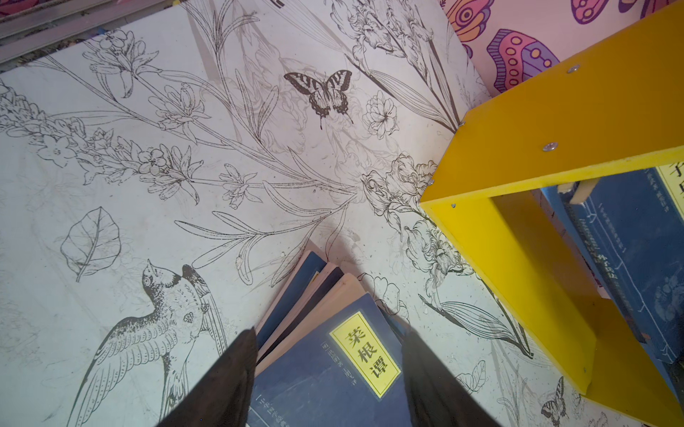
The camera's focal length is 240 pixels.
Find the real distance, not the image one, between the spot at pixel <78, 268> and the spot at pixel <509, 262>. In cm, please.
Roughly 51.7 cm
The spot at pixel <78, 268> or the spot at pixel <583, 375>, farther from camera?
The spot at pixel <583, 375>
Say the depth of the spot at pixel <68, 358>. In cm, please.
Roughly 16.4 cm
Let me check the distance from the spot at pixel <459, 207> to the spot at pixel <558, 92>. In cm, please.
Roughly 15.8 cm
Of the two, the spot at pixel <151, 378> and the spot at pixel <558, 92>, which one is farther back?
The spot at pixel <558, 92>
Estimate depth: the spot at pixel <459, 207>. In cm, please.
Roughly 34.8 cm
